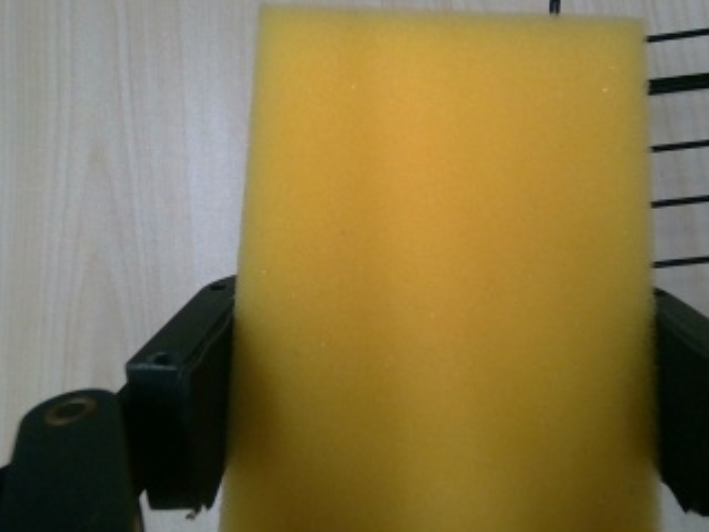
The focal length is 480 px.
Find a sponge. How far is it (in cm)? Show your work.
Position in the image: (444, 267)
Edge pixels: (240, 270), (650, 270)
Apparent size = 650 - 240 = 410 px
True size ≈ 6.4 cm
Distance = focal length · true size / apparent size = 480 · 6.4 / 410 = 7.5 cm
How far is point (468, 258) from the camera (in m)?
0.071
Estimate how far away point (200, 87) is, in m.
0.191
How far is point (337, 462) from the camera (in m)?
0.071
